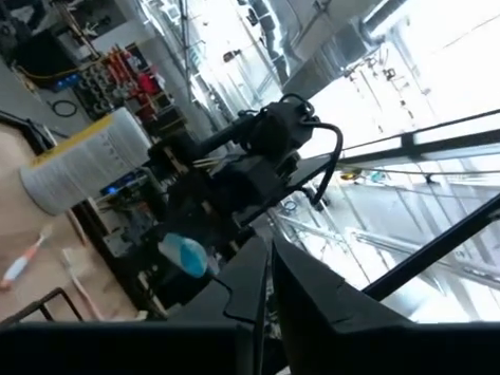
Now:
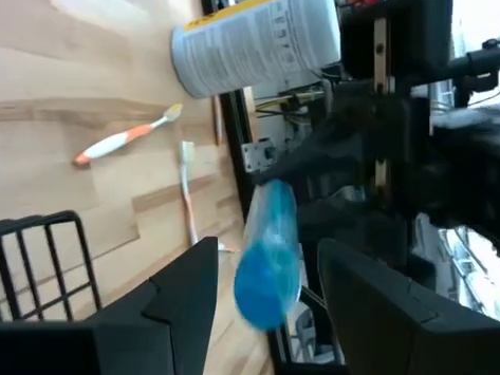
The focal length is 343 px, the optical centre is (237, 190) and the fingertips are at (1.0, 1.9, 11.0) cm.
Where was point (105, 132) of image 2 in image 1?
[9, 260]
